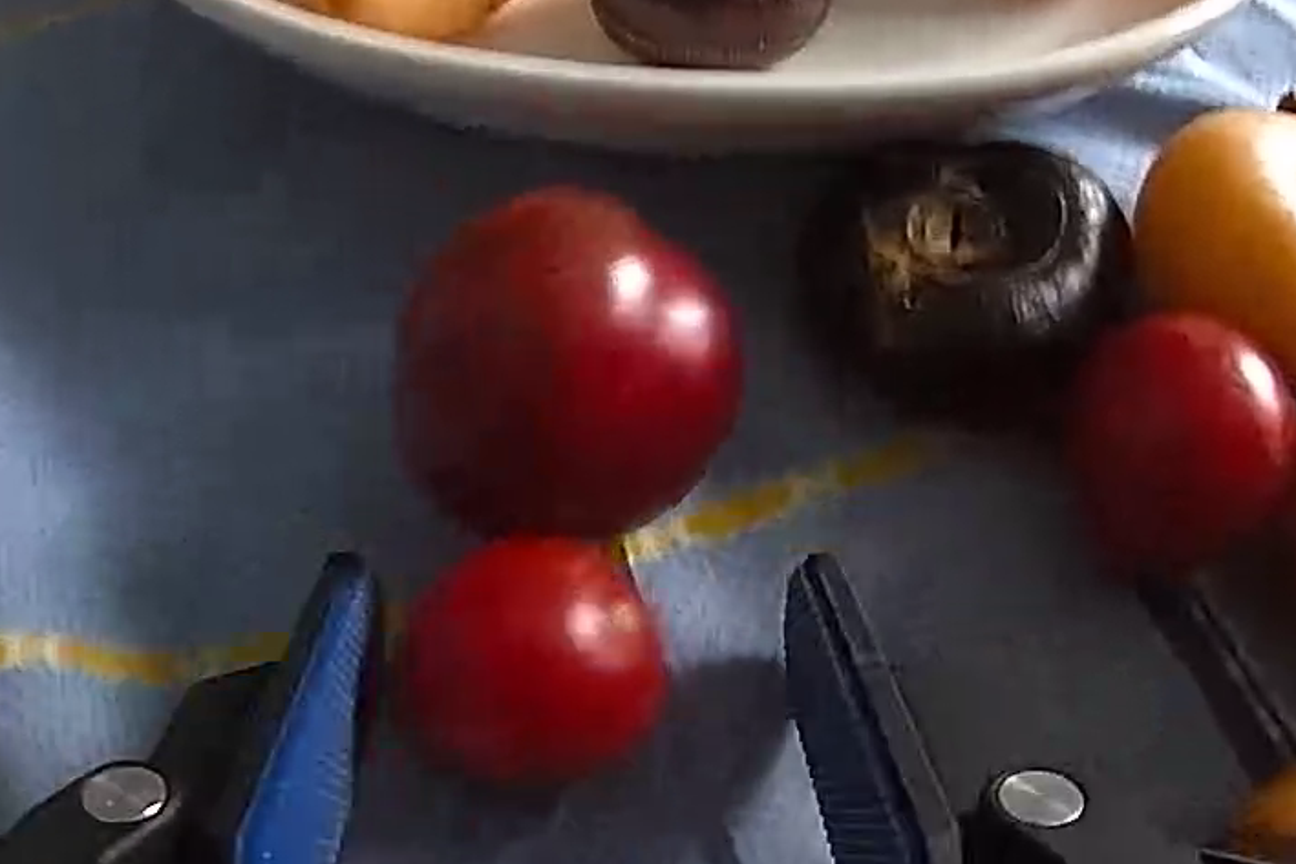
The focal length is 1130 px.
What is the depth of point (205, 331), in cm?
16.2
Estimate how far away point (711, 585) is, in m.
0.133
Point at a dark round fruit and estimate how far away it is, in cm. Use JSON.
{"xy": [964, 267], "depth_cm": 14.1}
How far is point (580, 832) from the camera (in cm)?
11.4
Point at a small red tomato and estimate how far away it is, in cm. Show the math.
Position in the image: (527, 658)
Opposite edges: (400, 678), (663, 643)
Apparent size = √((663 - 400)² + (678 - 643)²) = 265 px
Actual size ≈ 2.6 cm
Distance from the camera = focal length × actual size / apparent size = 1130 × 2.6 / 265 = 11.1 cm
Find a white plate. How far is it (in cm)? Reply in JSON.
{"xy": [690, 123], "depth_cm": 14.3}
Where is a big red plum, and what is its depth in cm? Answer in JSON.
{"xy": [560, 362], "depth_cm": 11.4}
